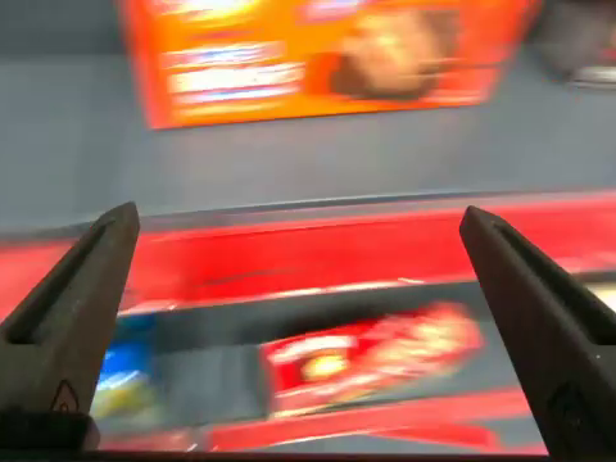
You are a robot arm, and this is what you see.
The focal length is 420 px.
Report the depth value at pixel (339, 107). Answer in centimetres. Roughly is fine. 24cm
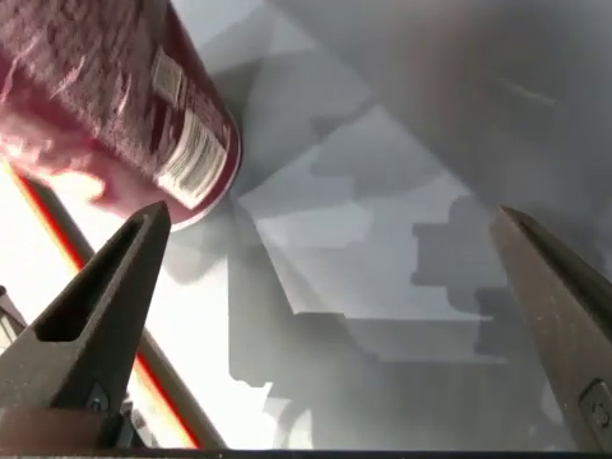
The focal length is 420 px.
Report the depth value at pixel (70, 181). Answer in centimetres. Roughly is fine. 11cm
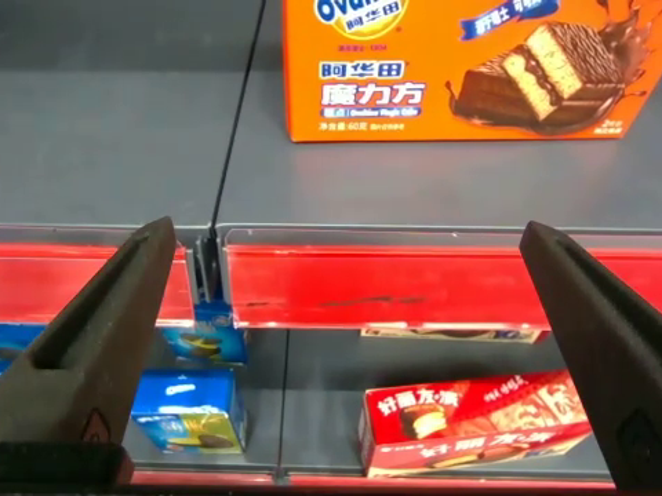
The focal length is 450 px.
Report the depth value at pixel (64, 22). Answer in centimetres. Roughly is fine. 32cm
